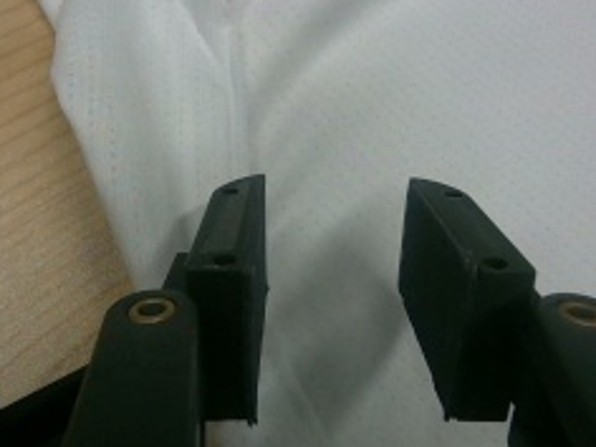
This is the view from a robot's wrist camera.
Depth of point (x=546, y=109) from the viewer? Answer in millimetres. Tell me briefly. Seen from the camera, point (x=546, y=109) lies at a depth of 141 mm.
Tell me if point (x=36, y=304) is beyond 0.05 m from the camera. yes
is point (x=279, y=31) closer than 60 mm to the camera no
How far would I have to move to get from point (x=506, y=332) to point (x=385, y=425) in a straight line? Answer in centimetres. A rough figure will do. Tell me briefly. Straight-line distance, point (x=506, y=332) to point (x=385, y=425): 3 cm.
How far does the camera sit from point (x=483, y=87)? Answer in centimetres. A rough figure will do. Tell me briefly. Looking through the camera, point (x=483, y=87) is about 14 cm away.
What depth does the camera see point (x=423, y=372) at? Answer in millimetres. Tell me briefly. In this image, the depth of point (x=423, y=372) is roughly 95 mm.
